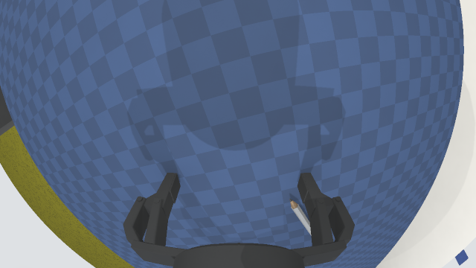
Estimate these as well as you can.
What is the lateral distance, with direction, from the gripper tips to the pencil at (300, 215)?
Should be 6.5 cm to the right.
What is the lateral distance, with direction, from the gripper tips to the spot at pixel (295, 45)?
Should be 3.6 cm to the right.
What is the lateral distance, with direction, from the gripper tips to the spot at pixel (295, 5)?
Should be 3.5 cm to the right.
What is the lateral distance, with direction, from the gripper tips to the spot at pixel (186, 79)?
Should be 3.5 cm to the left.
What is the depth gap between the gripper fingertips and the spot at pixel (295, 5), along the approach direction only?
Roughly 0.7 cm ahead of the tips.
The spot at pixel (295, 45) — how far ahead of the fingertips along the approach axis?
0.6 cm along the approach axis.
